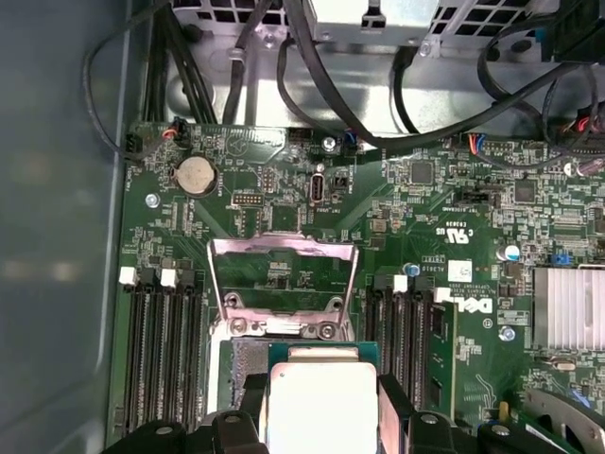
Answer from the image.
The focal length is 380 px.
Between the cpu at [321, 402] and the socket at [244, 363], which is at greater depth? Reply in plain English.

I'd go with the socket.

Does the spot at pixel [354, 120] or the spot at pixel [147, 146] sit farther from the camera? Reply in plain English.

It's the spot at pixel [147, 146].

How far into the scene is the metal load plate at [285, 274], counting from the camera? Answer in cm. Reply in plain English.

About 20.2 centimetres from the camera.

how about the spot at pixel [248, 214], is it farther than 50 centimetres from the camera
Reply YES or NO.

NO

